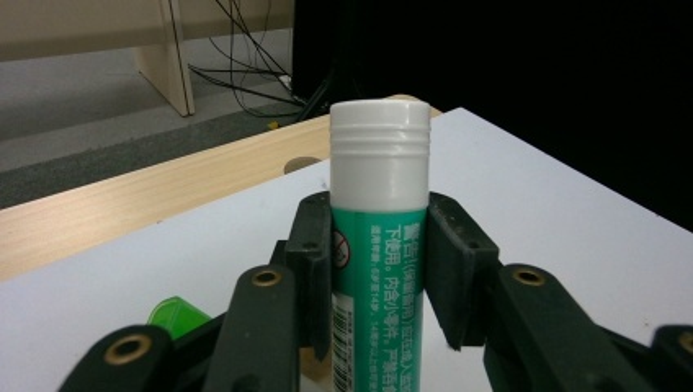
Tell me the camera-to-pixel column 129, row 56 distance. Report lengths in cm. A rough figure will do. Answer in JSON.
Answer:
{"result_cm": 200}
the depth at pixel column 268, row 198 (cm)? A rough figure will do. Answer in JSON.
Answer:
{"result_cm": 30}
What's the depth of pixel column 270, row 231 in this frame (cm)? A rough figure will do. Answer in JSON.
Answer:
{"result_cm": 28}
